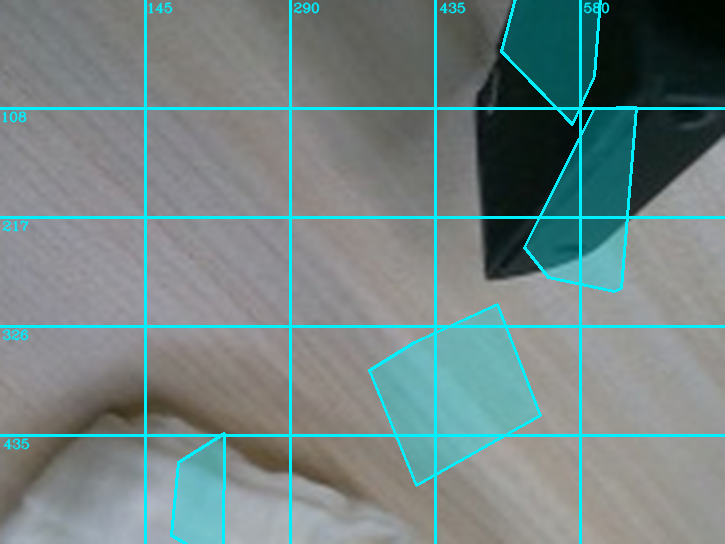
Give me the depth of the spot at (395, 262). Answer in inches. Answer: 4.6 in
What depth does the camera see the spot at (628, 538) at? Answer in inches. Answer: 5.6 in
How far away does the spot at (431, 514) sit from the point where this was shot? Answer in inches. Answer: 5.3 in
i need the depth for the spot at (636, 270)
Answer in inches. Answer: 4.9 in
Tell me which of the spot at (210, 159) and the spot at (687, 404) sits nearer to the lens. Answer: The spot at (210, 159)
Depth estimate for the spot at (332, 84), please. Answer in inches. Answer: 4.2 in
